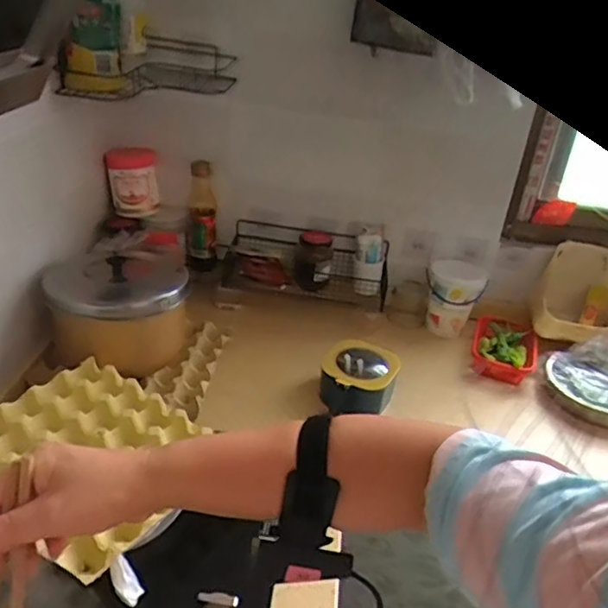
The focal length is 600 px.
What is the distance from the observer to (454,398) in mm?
1134

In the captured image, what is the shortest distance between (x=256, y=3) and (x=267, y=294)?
0.604 meters

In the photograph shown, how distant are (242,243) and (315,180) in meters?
0.213

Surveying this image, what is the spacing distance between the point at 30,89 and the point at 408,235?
70.9cm

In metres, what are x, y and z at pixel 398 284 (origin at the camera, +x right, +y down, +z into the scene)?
(0.196, -0.040, 1.234)

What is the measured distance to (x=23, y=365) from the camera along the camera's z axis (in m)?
1.011

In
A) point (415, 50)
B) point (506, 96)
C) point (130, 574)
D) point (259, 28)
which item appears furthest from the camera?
point (259, 28)

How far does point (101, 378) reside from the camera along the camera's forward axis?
35.79 inches

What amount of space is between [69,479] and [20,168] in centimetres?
68.3

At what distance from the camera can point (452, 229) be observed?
1144mm

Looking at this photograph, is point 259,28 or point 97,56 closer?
point 97,56

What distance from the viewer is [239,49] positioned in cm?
132.5

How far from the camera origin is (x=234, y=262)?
1.259 metres

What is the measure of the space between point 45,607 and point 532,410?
82.6 centimetres

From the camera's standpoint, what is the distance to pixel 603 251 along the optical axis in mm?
1027

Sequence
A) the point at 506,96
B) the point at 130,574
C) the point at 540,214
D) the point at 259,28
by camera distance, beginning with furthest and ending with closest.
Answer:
the point at 259,28 > the point at 540,214 > the point at 506,96 > the point at 130,574

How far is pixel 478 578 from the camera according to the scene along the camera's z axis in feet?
1.244

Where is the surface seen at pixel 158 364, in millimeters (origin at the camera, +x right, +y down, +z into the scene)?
(-253, 104, 1034)

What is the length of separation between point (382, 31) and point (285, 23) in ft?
0.883

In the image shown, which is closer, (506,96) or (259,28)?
(506,96)

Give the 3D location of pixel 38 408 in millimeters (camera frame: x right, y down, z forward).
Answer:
(-376, 147, 844)

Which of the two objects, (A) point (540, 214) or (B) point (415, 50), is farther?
(A) point (540, 214)

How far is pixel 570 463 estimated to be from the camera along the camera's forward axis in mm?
1018
